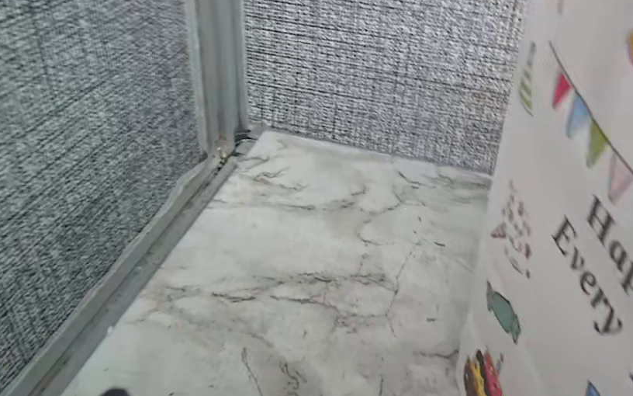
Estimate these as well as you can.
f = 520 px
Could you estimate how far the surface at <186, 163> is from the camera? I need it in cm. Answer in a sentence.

In camera coordinates, the surface at <186, 163> has a depth of 58.1 centimetres.

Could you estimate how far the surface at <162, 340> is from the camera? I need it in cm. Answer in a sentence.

In camera coordinates, the surface at <162, 340> has a depth of 36.7 centimetres.

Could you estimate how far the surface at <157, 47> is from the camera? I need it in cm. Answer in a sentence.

In camera coordinates, the surface at <157, 47> has a depth of 48.0 centimetres.

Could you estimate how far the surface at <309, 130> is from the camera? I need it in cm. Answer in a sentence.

In camera coordinates, the surface at <309, 130> has a depth of 58.6 centimetres.

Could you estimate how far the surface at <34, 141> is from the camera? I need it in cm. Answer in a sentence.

In camera coordinates, the surface at <34, 141> has a depth of 37.6 centimetres.

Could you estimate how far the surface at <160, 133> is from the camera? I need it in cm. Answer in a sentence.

In camera coordinates, the surface at <160, 133> has a depth of 51.9 centimetres.

